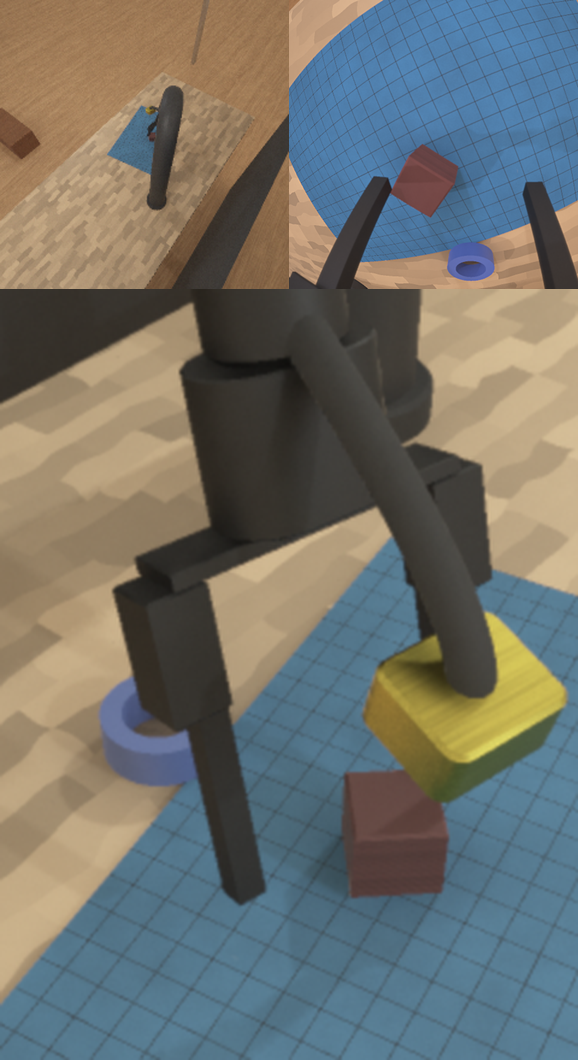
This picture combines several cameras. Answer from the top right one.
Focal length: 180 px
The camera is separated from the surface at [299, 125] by 17.6 centimetres.
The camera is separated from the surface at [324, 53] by 14.7 centimetres.
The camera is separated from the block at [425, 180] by 11.4 centimetres.
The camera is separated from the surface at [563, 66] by 10.3 centimetres.
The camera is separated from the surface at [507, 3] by 10.1 centimetres.
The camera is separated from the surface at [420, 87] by 13.4 centimetres.
